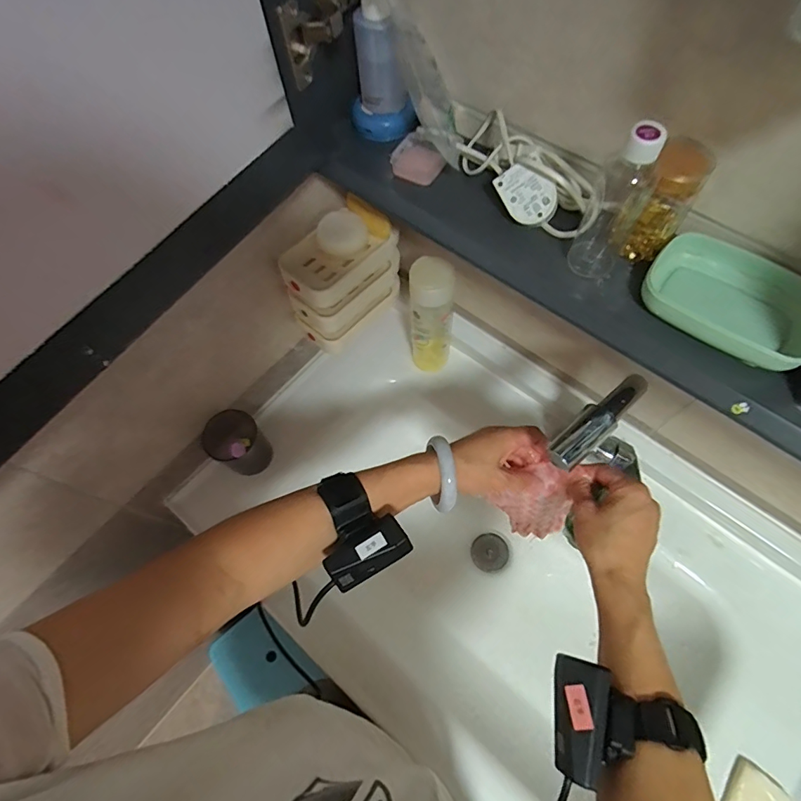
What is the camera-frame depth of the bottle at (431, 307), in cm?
65.3
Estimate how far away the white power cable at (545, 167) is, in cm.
40.9
